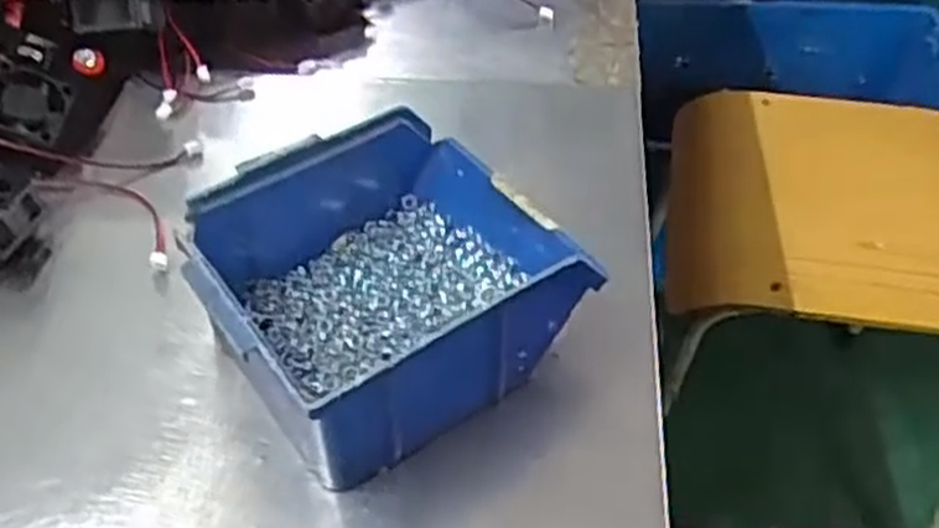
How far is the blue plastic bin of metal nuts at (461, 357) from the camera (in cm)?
38.6
